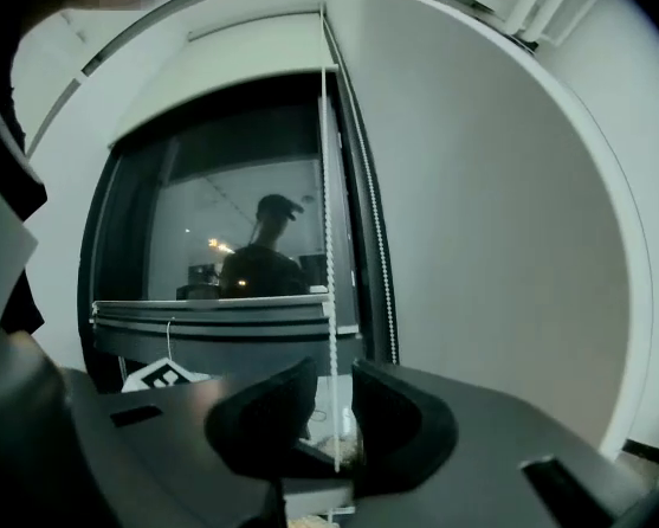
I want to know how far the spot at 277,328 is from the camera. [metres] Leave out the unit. 0.265
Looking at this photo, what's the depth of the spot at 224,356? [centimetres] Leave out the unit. 26.5
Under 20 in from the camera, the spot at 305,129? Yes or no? Yes.
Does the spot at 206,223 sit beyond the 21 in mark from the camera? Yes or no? No.
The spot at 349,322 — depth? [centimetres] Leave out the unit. 26.8
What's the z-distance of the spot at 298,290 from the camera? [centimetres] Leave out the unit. 29.7
